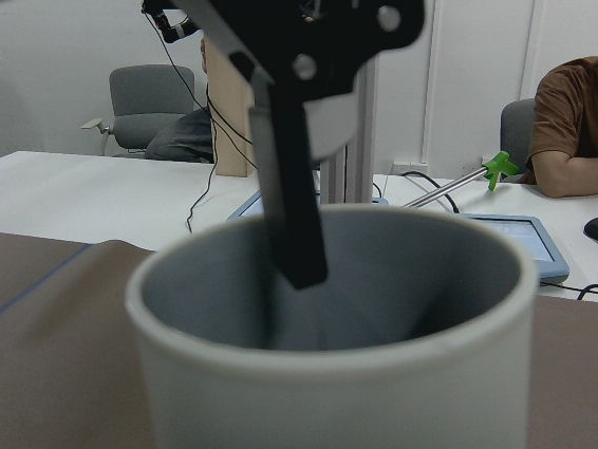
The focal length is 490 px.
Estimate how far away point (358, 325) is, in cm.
14.4
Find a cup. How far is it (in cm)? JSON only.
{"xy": [402, 353], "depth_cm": 7.5}
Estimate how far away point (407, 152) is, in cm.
250.8
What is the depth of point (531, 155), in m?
1.210
